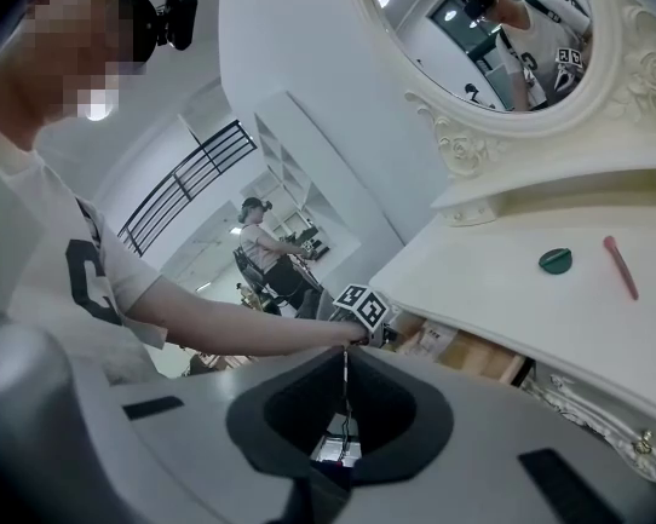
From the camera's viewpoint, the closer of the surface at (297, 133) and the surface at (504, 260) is the surface at (504, 260).
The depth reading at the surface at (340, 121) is 0.812 meters.
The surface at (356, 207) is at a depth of 1.106 meters.
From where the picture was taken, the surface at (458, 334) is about 0.351 meters away.
